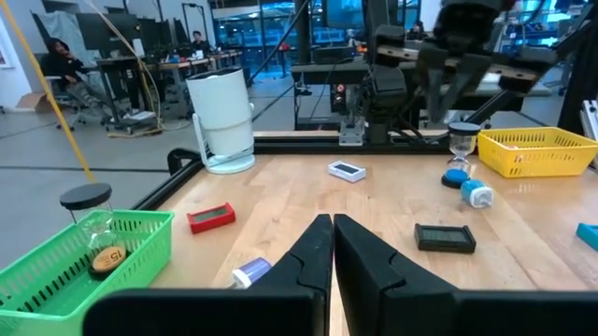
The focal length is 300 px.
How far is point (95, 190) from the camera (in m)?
0.320
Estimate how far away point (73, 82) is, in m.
3.950
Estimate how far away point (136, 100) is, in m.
3.887
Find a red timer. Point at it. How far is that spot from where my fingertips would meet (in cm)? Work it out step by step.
Where the fingertips would meet: pixel (329, 223), depth ~ 11.0 cm
Red timer: pixel (206, 219), depth ~ 41.8 cm
Ahead = object depth - fingertip depth = 41.8 - 11.0 = 30.8 cm
Right of the fingertips ~ -14.0 cm
Down from the fingertips ~ 4.9 cm
Distance = sqrt(ahead**2 + right**2 + down**2) = sqrt(30.8**2 + (-14.0)**2 + 4.9**2) = 34.2 cm
